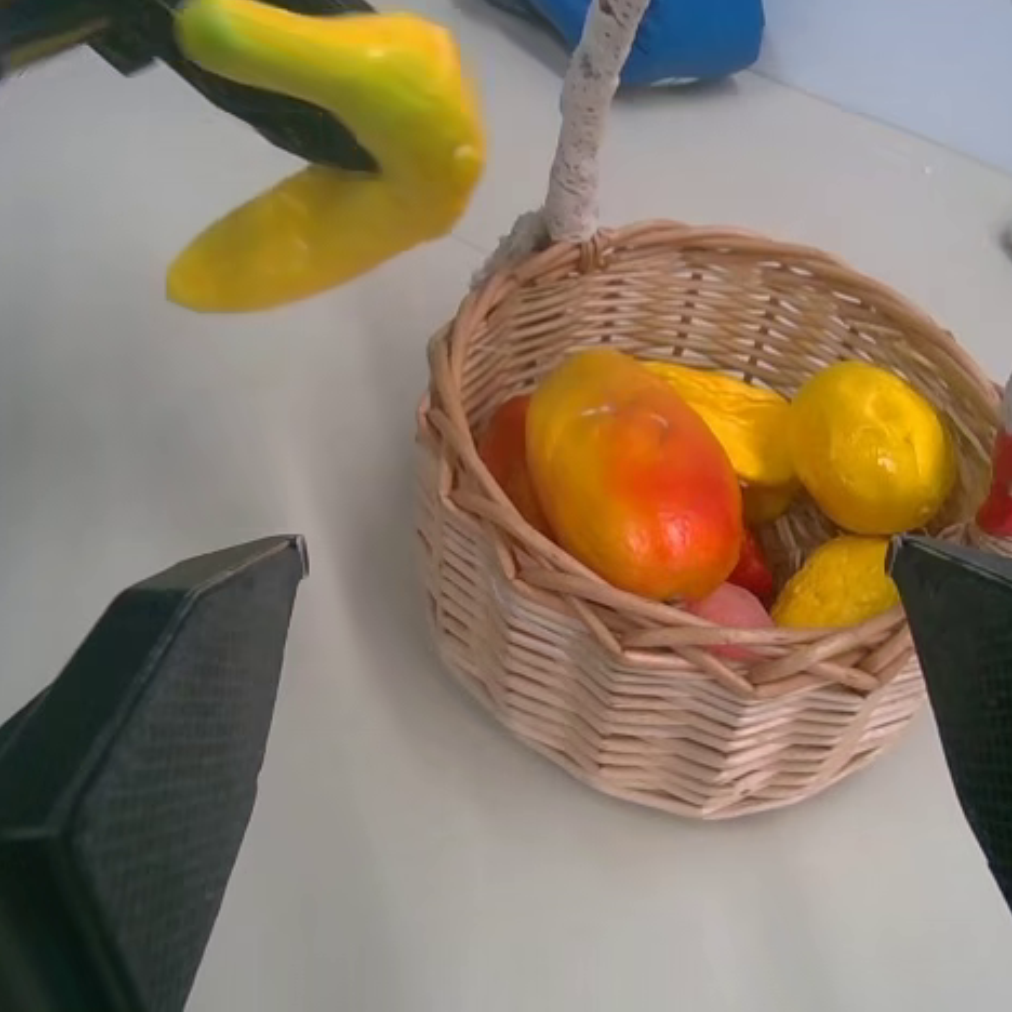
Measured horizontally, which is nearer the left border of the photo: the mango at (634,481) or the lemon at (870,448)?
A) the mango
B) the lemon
A) the mango
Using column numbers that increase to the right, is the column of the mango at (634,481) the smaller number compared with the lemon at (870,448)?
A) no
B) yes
B) yes
